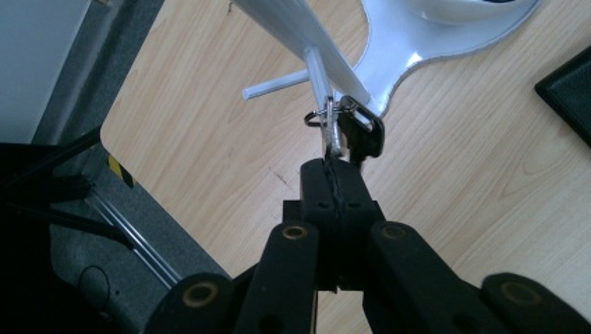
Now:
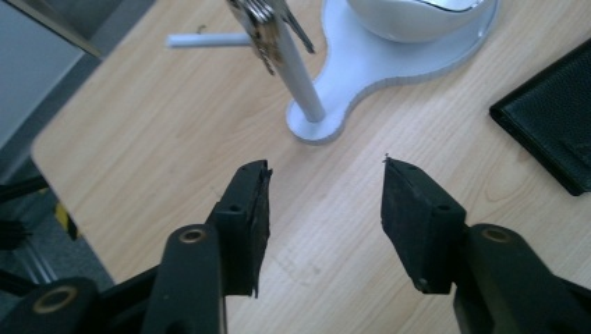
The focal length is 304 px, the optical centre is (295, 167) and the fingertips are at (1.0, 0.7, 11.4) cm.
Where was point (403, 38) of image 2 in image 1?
[447, 21]
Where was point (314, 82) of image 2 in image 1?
[355, 67]
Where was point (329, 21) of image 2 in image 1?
[369, 1]
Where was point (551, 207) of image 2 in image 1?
[585, 178]
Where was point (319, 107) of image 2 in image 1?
[362, 93]
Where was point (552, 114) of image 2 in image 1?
out of view
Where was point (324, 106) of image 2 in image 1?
[366, 91]
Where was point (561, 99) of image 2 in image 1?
out of view
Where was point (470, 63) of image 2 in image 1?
[519, 33]
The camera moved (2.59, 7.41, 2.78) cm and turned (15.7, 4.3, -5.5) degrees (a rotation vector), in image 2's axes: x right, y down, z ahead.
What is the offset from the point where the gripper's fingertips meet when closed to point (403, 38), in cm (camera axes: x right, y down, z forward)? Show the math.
Same point in image 1: (447, 21)
Lens distortion: small
With the camera's turn undone = (447, 21) rotated by (-15.7, -4.3, 5.5) degrees = (417, 129)
Shift in y = 129 - 38 = 91 px
Pixels from centre = 129 - 167 = -38 px
Depth = (focal length × move down - pixels from centre × move ahead) / shift = (304 × 7.41 - (-38) × 2.78) / 91 = (2252.64 - (-105.64)) / 91 = 2358.28 / 91 = 25.9 cm
Right of the camera = (x - centre x) × depth / focal length = (403 - 295) × 25.9 / 304 = 9.2 cm
Down from the camera = (y - centre y) × depth / focal length = (38 - 167) × 25.9 / 304 = -11.0 cm
Offset = (right, down, depth) - fingertips = (9.2, -11.0, 25.9) - (1.0, 0.7, 11.4) = (8.2, -11.7, 14.5) cm
Between the fingers? no
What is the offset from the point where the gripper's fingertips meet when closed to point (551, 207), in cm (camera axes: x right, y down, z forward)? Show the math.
Same point in image 1: (585, 178)
Lens distortion: small
With the camera's turn undone = (585, 178) rotated by (-15.7, -4.3, 5.5) degrees = (553, 288)
Shift in y = 288 - 207 = 81 px
Pixels from centre = 288 - 167 = 121 px
Depth = (focal length × move down - pixels from centre × move ahead) / shift = (304 × 7.41 - 121 × 2.78) / 81 = (2252.64 - 336.38) / 81 = 1916.26 / 81 = 23.7 cm
Right of the camera ≈ 20.2 cm
Down from the camera ≈ 3.2 cm
Offset = (right, down, depth) - fingertips = (20.2, 3.2, 23.7) - (1.0, 0.7, 11.4) = (19.2, 2.5, 12.3) cm
Between the fingers? no
